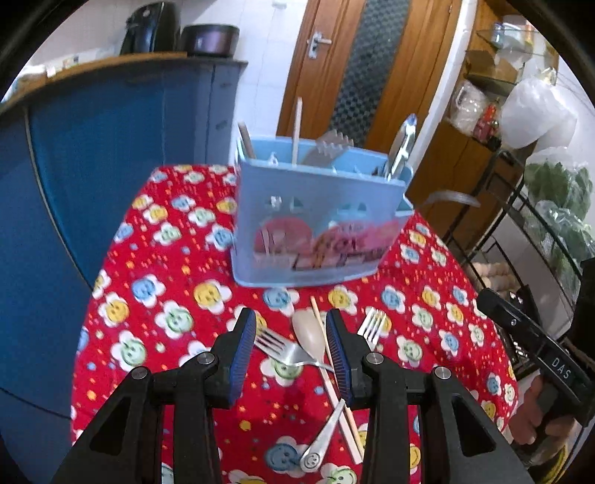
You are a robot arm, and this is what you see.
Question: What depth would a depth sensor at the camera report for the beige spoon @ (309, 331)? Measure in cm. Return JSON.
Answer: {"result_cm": 21.6}

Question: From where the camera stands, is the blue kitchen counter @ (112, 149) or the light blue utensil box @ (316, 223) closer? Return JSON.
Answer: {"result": "light blue utensil box"}

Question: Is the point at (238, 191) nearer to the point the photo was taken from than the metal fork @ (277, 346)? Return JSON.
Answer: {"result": true}

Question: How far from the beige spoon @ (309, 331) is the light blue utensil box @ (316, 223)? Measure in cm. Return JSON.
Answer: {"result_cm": 10.4}

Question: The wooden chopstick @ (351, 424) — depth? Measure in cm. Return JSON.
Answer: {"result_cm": 15.7}

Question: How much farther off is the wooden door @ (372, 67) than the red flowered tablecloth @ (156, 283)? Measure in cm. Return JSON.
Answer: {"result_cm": 71.4}

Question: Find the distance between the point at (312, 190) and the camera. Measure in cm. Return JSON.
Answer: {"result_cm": 17.0}

